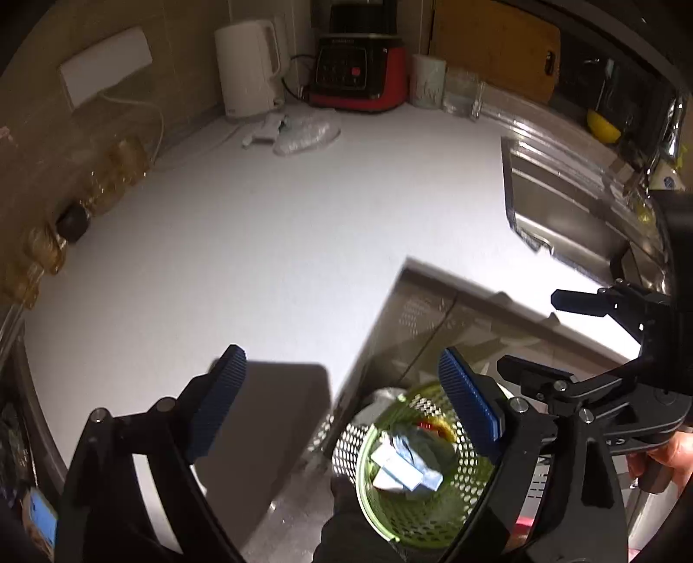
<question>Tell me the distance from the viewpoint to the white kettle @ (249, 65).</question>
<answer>Maybe 39.4 cm.</answer>
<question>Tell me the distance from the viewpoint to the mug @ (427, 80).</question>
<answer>Maybe 46.8 cm.</answer>
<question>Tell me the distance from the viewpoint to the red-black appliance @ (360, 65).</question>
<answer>Maybe 40.9 cm.</answer>
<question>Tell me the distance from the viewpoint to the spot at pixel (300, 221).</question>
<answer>Maybe 29.5 cm.</answer>
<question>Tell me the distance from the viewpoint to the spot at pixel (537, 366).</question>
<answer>Maybe 11.4 cm.</answer>
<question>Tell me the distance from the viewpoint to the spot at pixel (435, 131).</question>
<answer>Maybe 44.8 cm.</answer>
